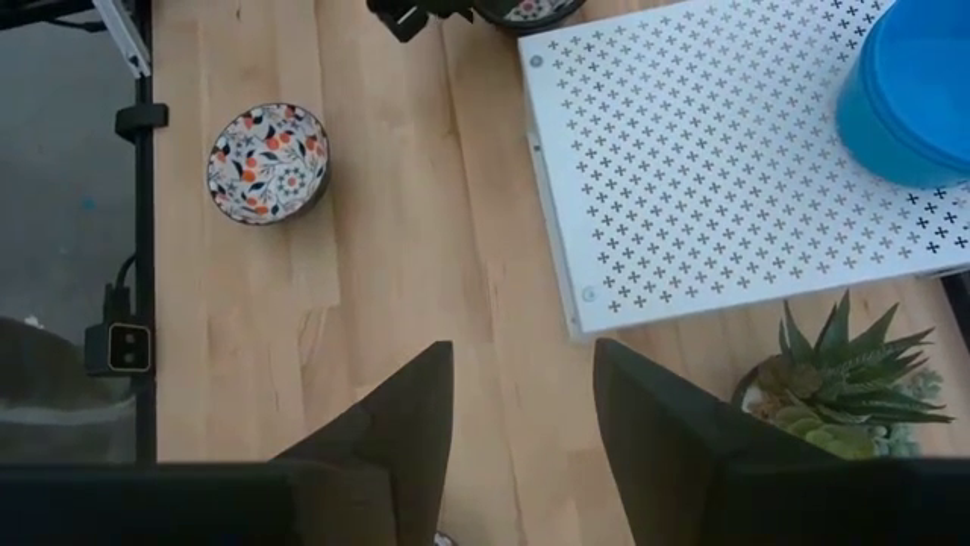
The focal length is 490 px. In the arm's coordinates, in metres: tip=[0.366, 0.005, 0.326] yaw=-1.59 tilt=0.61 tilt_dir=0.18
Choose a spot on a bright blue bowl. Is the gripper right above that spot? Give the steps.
Bright blue bowl: pixel (907, 129)
Spot straight below the gripper: (544, 387)
Error right in the picture ≈ 0.201 m
Error up in the picture ≈ 0.132 m
Picture right, in the arm's axes = (cos(yaw), sin(yaw)) = (cos(-1.59), sin(-1.59)) = (-0.019, -1.000)
Picture up, in the arm's axes = (-sin(yaw), cos(yaw)) = (1.000, -0.019)
Move = error right × picture right + error up × picture up = 0.201 × (-0.019, -1.000) + 0.132 × (1.000, -0.019) = (0.128, -0.204) m
New position = tip + move = (0.366, 0.005) + (0.128, -0.204) = (0.494, -0.199) m
Length of the move = √(0.128² + (-0.204)²) = 0.241 m
Lined up (within 0.02 m)? 0.241 ≥ 0.02, so no
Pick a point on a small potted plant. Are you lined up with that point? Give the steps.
Small potted plant: pixel (843, 389)
Spot straight below the gripper: (544, 387)
Error right in the picture ≈ 0.194 m
Error up in the picture ≈ -0.003 m
Picture right, in the arm's axes = (cos(yaw), sin(yaw)) = (cos(-1.59), sin(-1.59)) = (-0.019, -1.000)
Picture up, in the arm's axes = (-sin(yaw), cos(yaw)) = (1.000, -0.019)
Move = error right × picture right + error up × picture up = 0.194 × (-0.019, -1.000) + (-0.003) × (1.000, -0.019) = (-0.007, -0.194) m
New position = tip + move = (0.366, 0.005) + (-0.007, -0.194) = (0.359, -0.189) m
Length of the move = √((-0.007)² + (-0.194)²) = 0.194 m
Lined up (within 0.02 m)? 0.194 ≥ 0.02, so no
